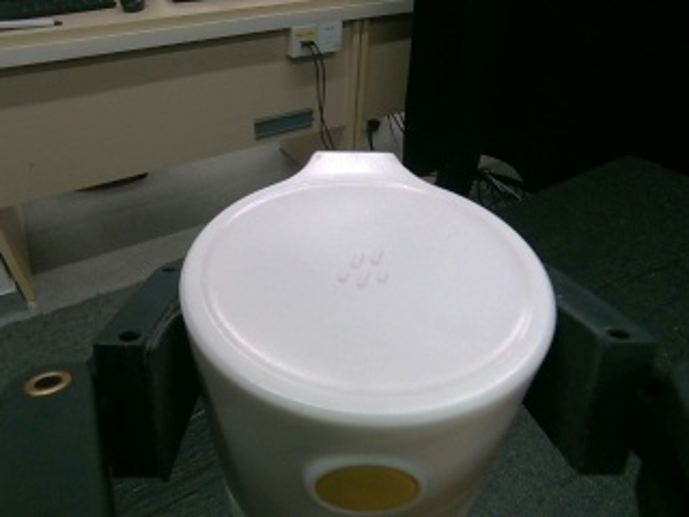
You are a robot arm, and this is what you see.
Estimate the distance from the camera to the spot at pixel x=100, y=222. In cm, please. Round it. Answer in JSON. Answer: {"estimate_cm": 179}
What's the straight distance from the spot at pixel x=380, y=390 over to the spot at pixel x=57, y=102? In cm, please. Round it. Answer in JSON. Answer: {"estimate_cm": 147}
How far does the camera sit from the jar @ x=367, y=356? In cm, please. Round it. Answer in JSON. Answer: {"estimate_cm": 7}
Depth to the spot at pixel x=380, y=390, please. In cm, please. Round it. Answer in JSON. Answer: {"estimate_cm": 6}
How far away from the viewer does the spot at pixel x=57, y=102 sit? In cm, please. Round it. Answer in JSON. Answer: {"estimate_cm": 122}
Now find how far the spot at pixel x=20, y=337 is from the jar @ x=367, y=356. In cm, please. Round it. Answer in JSON. Answer: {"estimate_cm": 159}
Which is closer to where the photo was taken from, the spot at pixel x=22, y=457 or the spot at pixel x=20, y=337? Answer in JSON. Answer: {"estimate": "spot at pixel x=22, y=457"}
what's the real distance the spot at pixel x=100, y=222 to the spot at pixel x=459, y=459
In cm, please. Round it. Answer in JSON. Answer: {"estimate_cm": 199}
